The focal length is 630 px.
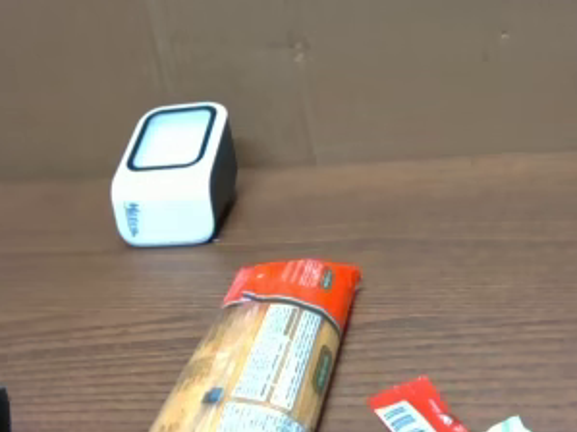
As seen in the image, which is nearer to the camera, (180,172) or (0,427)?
(0,427)

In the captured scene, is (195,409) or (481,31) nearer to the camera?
(195,409)

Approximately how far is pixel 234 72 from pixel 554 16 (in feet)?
1.006

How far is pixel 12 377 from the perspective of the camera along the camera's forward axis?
0.421m

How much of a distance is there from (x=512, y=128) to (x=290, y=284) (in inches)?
12.36

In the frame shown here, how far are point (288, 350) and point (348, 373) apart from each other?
0.048 meters

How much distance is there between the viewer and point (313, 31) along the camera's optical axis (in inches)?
23.30

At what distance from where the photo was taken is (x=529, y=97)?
1.863 feet

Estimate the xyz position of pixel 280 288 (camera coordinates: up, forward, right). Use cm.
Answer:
(-4.4, 39.1, -0.4)

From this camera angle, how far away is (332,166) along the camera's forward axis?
64.3 cm

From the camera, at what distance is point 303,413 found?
12.42 inches

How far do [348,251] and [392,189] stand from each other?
0.107 meters

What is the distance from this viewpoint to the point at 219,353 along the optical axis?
0.353m

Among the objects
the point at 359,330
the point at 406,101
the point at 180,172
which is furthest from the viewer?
the point at 406,101

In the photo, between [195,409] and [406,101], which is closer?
[195,409]

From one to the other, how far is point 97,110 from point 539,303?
1.683 feet

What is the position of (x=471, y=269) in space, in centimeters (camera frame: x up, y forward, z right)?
(-3.7, 44.0, 13.0)

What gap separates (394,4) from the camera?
1.837 feet

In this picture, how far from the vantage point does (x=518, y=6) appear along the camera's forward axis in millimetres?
533

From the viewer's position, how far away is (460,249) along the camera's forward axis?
0.465 meters

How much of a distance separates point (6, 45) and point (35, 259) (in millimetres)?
273

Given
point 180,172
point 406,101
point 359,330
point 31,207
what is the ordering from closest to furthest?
1. point 359,330
2. point 180,172
3. point 406,101
4. point 31,207

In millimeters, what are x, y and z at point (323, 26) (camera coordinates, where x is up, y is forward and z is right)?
(181, 586, 34)
